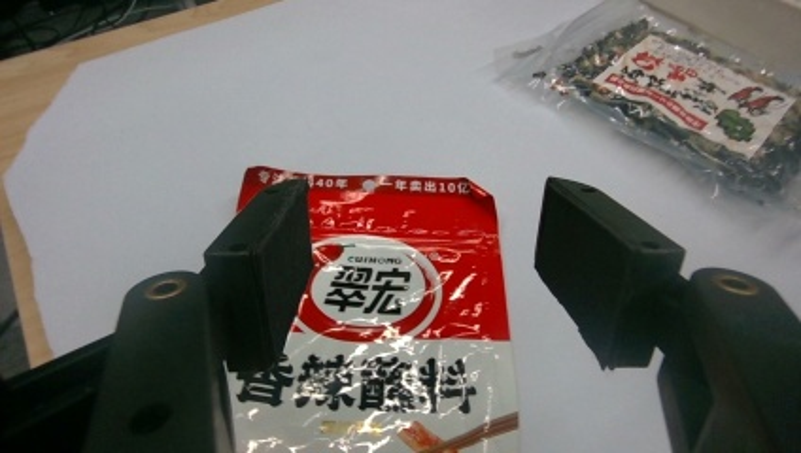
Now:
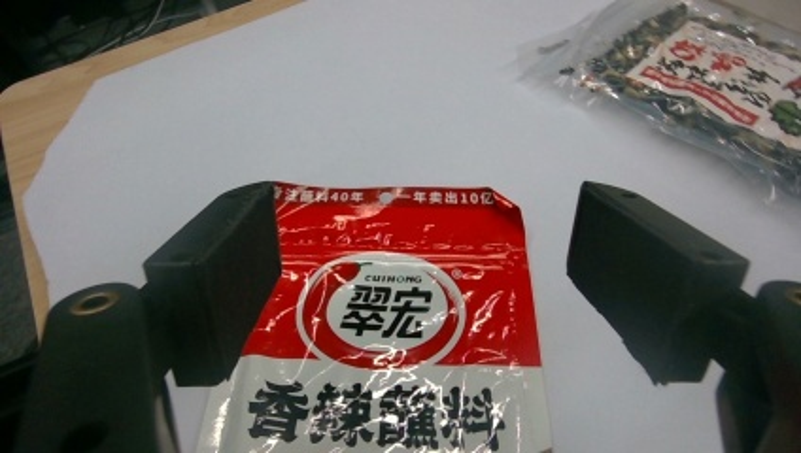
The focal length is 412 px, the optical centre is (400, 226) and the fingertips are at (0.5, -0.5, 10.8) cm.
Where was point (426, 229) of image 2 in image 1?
[406, 215]
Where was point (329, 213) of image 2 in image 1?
[314, 198]
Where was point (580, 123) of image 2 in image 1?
[550, 123]
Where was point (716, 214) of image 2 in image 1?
[668, 208]
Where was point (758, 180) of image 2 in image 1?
[705, 178]
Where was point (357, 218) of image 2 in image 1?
[342, 203]
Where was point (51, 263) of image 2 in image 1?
[37, 241]
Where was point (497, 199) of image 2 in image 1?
[473, 188]
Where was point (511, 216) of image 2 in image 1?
[485, 204]
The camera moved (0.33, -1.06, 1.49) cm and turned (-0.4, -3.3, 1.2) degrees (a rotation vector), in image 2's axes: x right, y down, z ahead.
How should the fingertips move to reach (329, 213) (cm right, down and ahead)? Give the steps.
In image 1: (314, 198)
Lens distortion: small
With the camera's turn undone = (314, 198) rotated by (0.4, 3.3, -1.2) degrees = (338, 197)
Shift in y = 197 − 213 = -16 px
Pixels from centre = 197 − 226 = -29 px
Depth = (focal length × move down − pixels from centre × move ahead) ÷ shift = (412 × (-1.06) − (-29) × 1.49) ÷ (-16) = (-436.72 − (-43.21)) ÷ (-16) = -393.51 ÷ (-16) = 24.6 cm
Right of the camera = (x − centre x) × depth ÷ focal length = (329 − 400) × 24.6 ÷ 412 = -4.2 cm
Down from the camera = (y − centre y) × depth ÷ focal length = (213 − 226) × 24.6 ÷ 412 = -0.8 cm
Offset = (right, down, depth) − fingertips = (-4.2, -0.8, 24.6) − (0.5, -0.5, 10.8) = (-4.7, -0.3, 13.8) cm
Between the fingers? no
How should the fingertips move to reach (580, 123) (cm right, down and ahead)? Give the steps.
In image 1: (550, 123)
Lens distortion: small
With the camera's turn undone = (550, 123) rotated by (0.4, 3.3, -1.2) degrees = (575, 114)
Shift in y = 114 − 123 = -9 px, too small to triangulate
Depth ≈ 28.9 cm
Right of the camera ≈ 12.8 cm
Down from the camera ≈ -7.3 cm
Offset = (right, down, depth) − fingertips = (12.8, -7.3, 28.9) − (0.5, -0.5, 10.8) = (12.3, -6.8, 18.1) cm
Between the fingers? no
